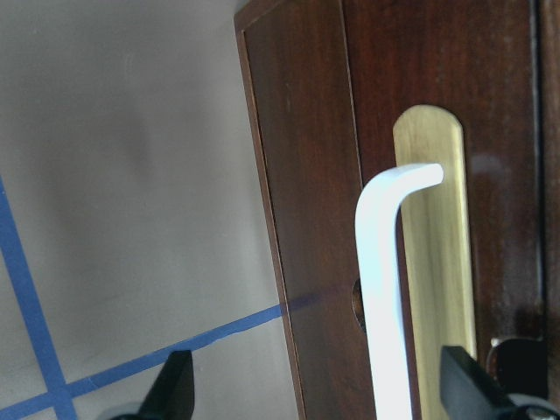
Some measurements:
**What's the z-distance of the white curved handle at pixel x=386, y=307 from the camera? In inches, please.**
5.9 in

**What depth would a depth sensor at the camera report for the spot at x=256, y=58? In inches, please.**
10.2 in

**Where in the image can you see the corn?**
not in view

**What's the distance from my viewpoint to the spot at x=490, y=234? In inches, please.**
5.6 in

